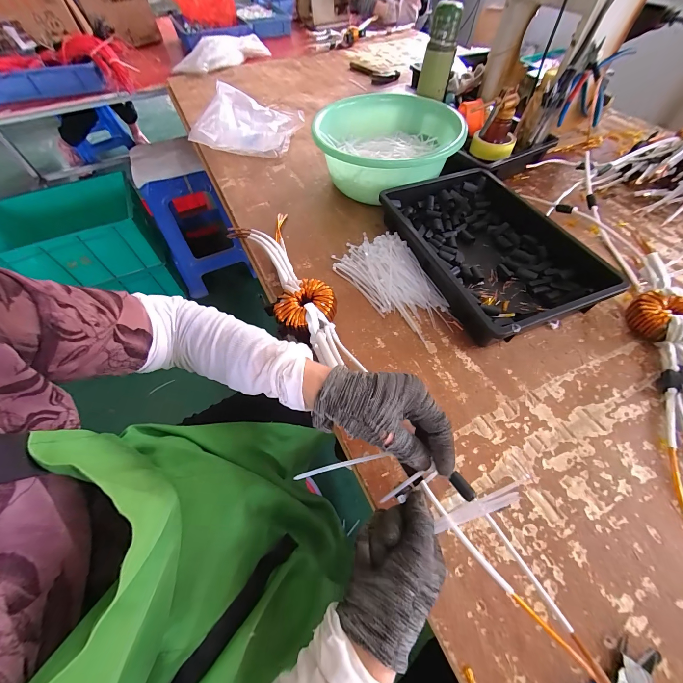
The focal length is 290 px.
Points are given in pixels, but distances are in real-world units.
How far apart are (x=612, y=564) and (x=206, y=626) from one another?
17.61 inches

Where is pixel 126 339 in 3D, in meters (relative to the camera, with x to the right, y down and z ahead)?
(-0.196, -0.002, 0.263)

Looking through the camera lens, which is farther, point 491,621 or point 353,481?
point 353,481

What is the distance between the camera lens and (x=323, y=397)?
24.5 cm

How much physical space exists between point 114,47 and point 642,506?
1818 mm

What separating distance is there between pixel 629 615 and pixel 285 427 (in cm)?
44.6

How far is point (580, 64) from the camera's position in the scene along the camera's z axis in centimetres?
63.2

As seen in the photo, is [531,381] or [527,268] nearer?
[531,381]

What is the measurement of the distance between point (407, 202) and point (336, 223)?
15.0 cm

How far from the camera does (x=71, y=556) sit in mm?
195

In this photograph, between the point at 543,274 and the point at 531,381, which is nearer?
the point at 531,381

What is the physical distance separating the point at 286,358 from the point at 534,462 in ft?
1.07

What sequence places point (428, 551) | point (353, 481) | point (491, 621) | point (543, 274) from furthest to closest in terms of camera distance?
1. point (353, 481)
2. point (543, 274)
3. point (491, 621)
4. point (428, 551)

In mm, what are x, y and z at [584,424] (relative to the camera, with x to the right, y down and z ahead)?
(316, 108, 376)

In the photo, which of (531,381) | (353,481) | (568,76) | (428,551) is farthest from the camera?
(353,481)

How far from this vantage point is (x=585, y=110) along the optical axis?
75.1 cm

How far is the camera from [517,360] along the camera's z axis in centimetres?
42.7

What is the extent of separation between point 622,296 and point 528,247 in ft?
0.55

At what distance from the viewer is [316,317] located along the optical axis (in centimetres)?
41.6

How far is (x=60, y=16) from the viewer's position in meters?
1.08

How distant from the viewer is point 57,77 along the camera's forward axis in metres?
0.97

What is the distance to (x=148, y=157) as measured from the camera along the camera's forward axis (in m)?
1.12

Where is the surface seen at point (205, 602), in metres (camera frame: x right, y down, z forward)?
(-0.156, 0.301, 0.332)
